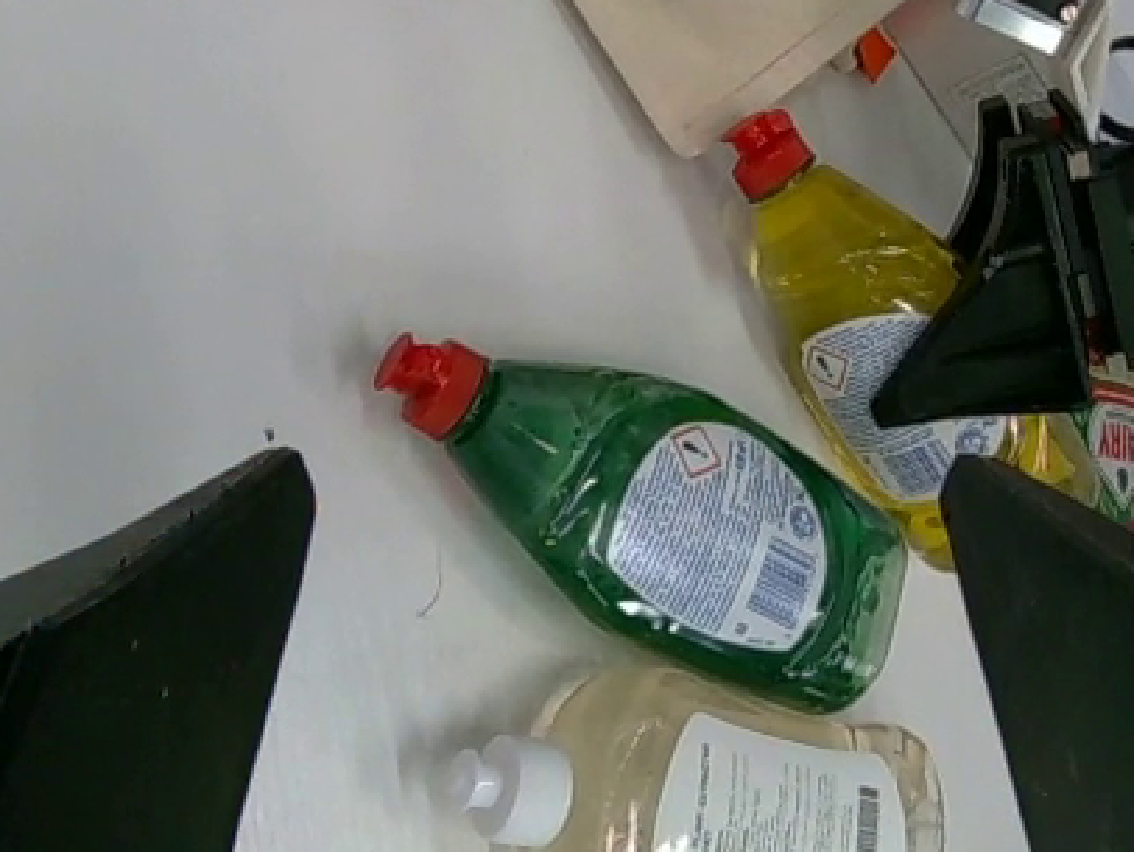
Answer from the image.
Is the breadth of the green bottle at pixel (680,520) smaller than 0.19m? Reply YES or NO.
YES

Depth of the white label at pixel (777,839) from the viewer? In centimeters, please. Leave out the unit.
35.3

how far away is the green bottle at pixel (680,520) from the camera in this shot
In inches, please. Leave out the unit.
14.2

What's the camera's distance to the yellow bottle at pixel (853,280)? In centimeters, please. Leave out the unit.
41.6

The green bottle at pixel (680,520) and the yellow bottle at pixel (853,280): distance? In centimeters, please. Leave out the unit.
12.1

